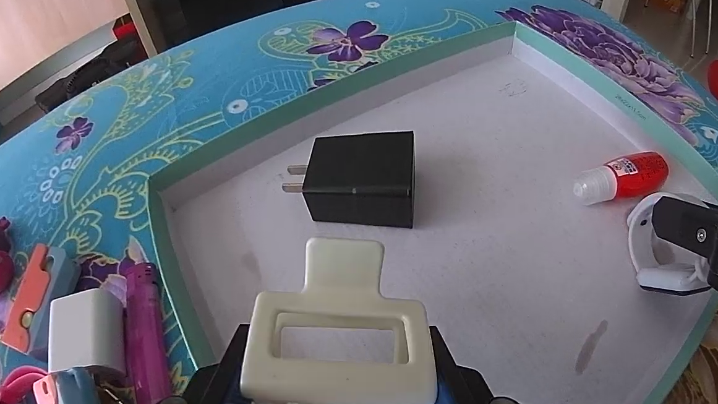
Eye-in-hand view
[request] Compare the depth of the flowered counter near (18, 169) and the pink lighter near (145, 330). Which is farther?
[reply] the flowered counter
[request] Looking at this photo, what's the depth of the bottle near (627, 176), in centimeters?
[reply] 16.2cm
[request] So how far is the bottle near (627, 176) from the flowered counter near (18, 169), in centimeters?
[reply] 47.0cm
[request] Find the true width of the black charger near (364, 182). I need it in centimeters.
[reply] 5.2cm
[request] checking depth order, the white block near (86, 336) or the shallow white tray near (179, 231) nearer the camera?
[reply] the white block
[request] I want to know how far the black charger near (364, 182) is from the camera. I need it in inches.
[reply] 6.6in
